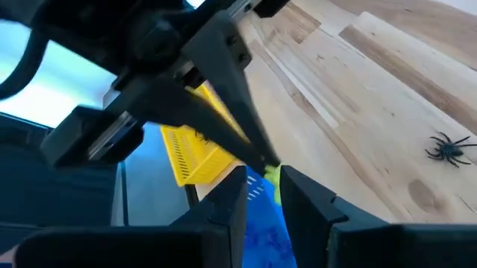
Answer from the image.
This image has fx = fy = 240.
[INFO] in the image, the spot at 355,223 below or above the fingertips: Below.
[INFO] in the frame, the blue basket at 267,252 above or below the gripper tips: Below.
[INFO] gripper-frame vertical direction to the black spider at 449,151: Down.
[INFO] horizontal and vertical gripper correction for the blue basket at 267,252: 1.8 centimeters to the right, 17.5 centimeters down.
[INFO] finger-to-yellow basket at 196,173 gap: 24.0 centimeters.
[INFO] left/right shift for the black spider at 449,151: 17.3 centimeters to the right.
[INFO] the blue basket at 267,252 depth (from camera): 28.4 centimeters.
